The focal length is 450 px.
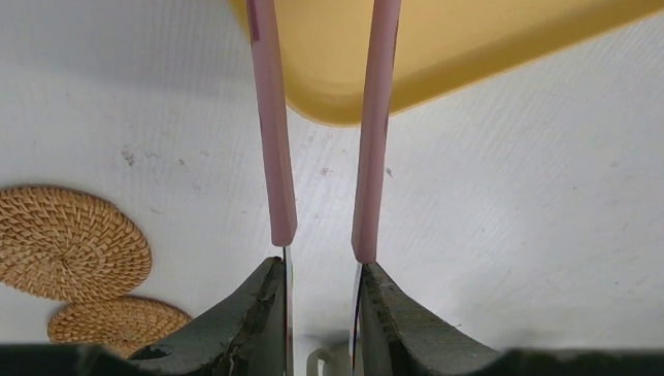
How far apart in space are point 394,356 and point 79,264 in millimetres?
250

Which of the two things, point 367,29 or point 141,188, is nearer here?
point 367,29

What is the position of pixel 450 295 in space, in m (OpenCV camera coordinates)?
(0.091, 0.083, 0.341)

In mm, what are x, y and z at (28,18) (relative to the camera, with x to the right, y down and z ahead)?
(-114, -64, 168)

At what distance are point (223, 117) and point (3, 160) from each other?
10.8 cm

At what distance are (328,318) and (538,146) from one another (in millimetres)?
198

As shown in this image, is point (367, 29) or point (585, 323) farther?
point (585, 323)

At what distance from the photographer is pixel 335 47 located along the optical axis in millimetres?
188

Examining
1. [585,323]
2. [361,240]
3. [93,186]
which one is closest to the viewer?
[361,240]

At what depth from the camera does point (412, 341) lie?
0.076m

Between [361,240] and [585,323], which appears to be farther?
[585,323]

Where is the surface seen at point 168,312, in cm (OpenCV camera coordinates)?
(-11.5, 8.8, 30.9)

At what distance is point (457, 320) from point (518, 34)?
0.253 meters

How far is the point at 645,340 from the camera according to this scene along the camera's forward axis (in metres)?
0.449

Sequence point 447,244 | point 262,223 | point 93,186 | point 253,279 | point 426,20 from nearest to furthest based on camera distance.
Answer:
1. point 253,279
2. point 426,20
3. point 93,186
4. point 262,223
5. point 447,244

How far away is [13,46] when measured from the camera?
17.5 cm

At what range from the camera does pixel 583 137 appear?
24.2 cm

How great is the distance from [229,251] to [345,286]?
0.295ft

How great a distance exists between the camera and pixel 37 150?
8.22 inches

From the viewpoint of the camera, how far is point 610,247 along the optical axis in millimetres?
320

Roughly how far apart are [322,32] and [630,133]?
180 mm

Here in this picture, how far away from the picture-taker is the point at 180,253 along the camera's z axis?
0.272 metres

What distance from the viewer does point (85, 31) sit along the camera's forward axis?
0.174m
